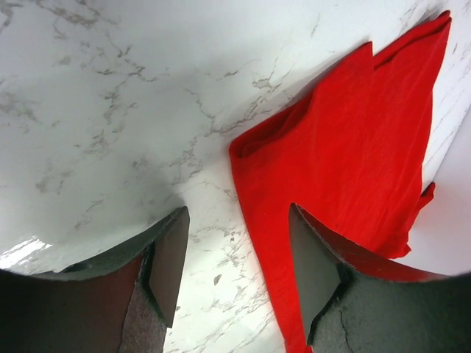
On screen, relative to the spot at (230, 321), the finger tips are higher.
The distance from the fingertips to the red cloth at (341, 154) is 12 centimeters.
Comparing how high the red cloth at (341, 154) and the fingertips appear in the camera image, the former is higher.
